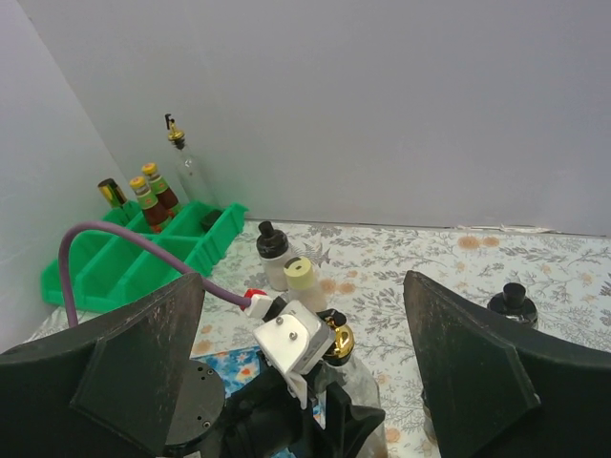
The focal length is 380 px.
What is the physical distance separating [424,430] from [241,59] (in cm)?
68.4

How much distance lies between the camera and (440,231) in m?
0.769

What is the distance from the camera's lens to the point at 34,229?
0.824 m

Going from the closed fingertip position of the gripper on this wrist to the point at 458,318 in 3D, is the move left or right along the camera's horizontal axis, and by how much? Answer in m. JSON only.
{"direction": "right", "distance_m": 0.041}

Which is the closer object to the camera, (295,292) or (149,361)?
(149,361)

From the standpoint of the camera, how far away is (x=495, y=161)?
67.7 centimetres

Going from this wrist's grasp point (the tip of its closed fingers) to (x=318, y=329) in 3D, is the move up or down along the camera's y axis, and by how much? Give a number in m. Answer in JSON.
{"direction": "down", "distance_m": 0.051}

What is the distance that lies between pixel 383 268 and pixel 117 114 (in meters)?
0.717

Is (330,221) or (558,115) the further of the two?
(330,221)

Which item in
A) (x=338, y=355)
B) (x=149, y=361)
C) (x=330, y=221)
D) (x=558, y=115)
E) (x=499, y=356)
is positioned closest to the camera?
(x=499, y=356)

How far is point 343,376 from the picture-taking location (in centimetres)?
32.2

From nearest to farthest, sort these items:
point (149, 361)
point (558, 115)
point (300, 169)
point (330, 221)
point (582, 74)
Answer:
point (149, 361) < point (582, 74) < point (558, 115) < point (300, 169) < point (330, 221)

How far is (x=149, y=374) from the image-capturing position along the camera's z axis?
9.7 centimetres

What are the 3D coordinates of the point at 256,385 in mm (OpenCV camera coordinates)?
(-42, 128, 316)

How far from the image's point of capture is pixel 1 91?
2.467 feet

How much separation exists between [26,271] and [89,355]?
938mm

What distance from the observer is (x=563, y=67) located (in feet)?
1.802

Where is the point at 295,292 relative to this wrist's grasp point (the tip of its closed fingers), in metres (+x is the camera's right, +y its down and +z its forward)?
(-0.016, 0.080, 0.483)

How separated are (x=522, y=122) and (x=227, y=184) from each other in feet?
2.087

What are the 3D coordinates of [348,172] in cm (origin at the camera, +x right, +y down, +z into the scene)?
(9.1, -12.9, 79.1)

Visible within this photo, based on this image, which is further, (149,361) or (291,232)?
(291,232)

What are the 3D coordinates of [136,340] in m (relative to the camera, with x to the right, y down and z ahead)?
(-0.041, 0.026, 0.090)

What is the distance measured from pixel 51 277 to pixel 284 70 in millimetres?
680

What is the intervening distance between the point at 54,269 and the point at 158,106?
1.436ft

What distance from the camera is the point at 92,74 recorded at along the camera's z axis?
83.8 centimetres

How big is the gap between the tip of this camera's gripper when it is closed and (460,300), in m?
0.061

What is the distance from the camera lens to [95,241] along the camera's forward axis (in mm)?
908
